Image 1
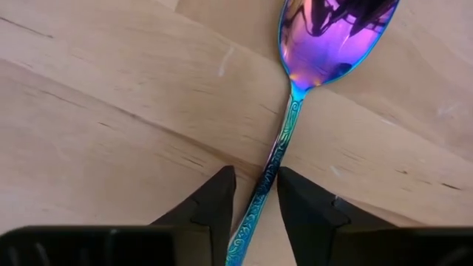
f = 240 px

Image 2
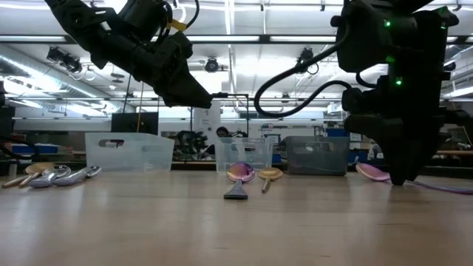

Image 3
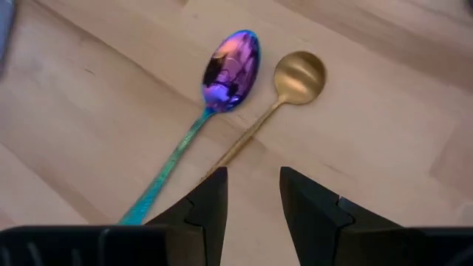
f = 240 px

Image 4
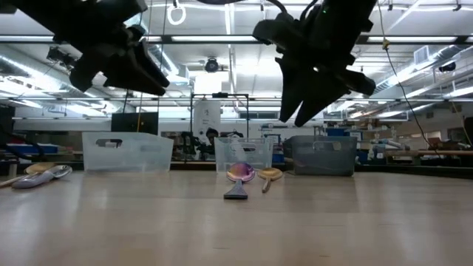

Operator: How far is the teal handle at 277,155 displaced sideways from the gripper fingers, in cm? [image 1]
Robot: right by 0.7 cm
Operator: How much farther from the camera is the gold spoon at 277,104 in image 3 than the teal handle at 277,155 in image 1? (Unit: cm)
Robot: 9.2 cm
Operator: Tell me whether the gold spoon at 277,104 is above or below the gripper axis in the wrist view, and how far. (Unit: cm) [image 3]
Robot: up by 1.1 cm
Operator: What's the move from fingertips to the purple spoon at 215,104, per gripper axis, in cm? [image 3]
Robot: left by 2.6 cm, up by 1.1 cm, forward by 8.9 cm
